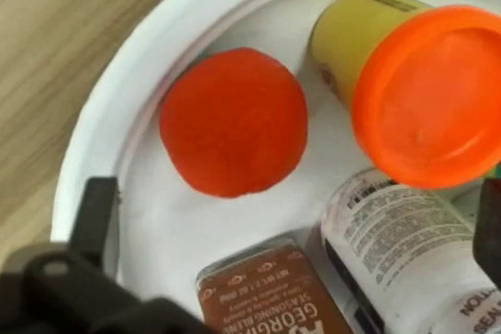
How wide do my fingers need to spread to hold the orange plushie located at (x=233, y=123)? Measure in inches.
1.8 inches
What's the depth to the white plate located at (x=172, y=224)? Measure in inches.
9.5 inches
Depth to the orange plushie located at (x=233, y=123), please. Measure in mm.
199 millimeters
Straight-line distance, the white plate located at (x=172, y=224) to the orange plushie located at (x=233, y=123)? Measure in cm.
5.9 centimeters
